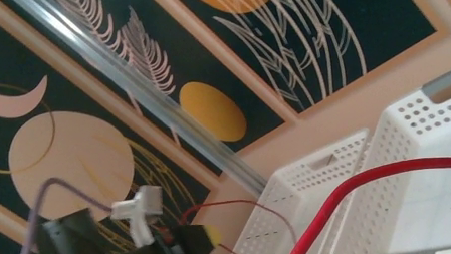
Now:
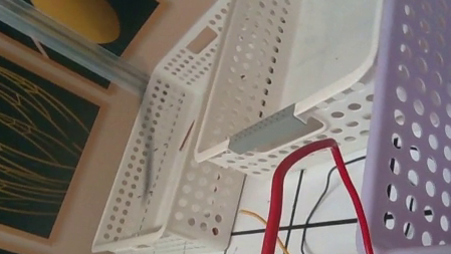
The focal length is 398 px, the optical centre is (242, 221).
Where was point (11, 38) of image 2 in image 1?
[156, 127]
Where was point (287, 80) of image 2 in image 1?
[401, 213]
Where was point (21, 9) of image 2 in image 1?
[170, 107]
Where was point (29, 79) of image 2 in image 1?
[162, 160]
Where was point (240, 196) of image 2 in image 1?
out of view
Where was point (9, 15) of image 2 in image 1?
[160, 110]
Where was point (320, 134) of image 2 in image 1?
out of view
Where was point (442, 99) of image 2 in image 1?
out of view
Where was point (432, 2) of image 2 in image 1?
out of view
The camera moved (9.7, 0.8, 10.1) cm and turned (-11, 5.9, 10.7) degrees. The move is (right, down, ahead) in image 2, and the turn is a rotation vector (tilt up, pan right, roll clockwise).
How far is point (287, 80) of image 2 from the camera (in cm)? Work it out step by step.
Same point in image 1: (401, 213)
Lens distortion: small
Corrected for the turn = (401, 213) rotated by (11, -5.9, -10.7) degrees = (348, 112)
Shift in x = 348 − 287 = 61 px
Pixels from centre = 348 − 242 = 106 px
Depth = (focal length × move right − pixels from centre × move ahead) ÷ shift = (398 × 9.7 − 106 × 10.1) ÷ 61 = (3860.6 − 1070.6) ÷ 61 = 2790 ÷ 61 = 45.7 cm
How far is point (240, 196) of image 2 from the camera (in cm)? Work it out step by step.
Same point in image 1: out of view, so can't triangulate
Estimated depth ≈ 45.1 cm
